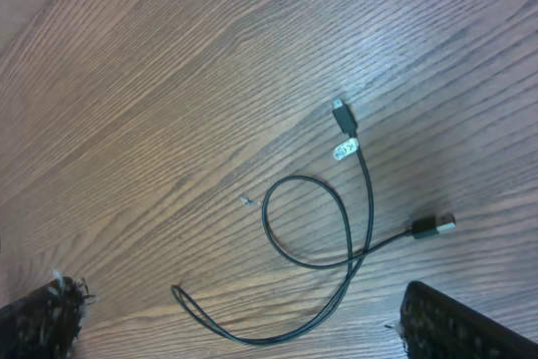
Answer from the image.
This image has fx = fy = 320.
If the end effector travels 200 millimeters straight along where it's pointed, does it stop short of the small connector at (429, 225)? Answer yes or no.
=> No
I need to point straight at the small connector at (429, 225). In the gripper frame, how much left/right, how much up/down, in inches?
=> Right: 5.6 inches and down: 2.6 inches
